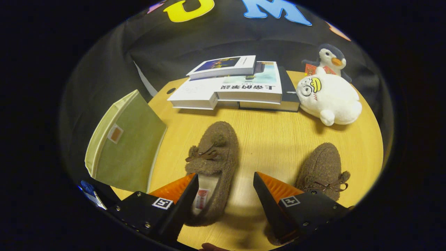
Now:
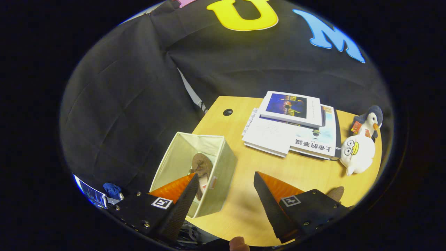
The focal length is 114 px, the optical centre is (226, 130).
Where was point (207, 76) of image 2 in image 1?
[157, 65]
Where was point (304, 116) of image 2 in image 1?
[232, 65]
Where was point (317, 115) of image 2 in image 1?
[248, 62]
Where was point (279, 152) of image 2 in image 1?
[200, 101]
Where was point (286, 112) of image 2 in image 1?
[213, 67]
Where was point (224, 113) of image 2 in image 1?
[167, 92]
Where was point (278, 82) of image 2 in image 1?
[217, 54]
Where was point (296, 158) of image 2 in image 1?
[234, 113]
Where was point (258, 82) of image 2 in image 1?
[199, 59]
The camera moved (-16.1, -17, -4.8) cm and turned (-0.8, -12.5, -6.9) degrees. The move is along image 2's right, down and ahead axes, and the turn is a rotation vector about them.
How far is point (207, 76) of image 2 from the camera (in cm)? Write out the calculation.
In image 1: (157, 65)
Lens distortion: too large to triangulate
Depth by eye ≈ 71.5 cm
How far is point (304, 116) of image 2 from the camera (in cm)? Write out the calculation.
In image 1: (232, 65)
Lens distortion: too large to triangulate
Depth by eye ≈ 33.6 cm
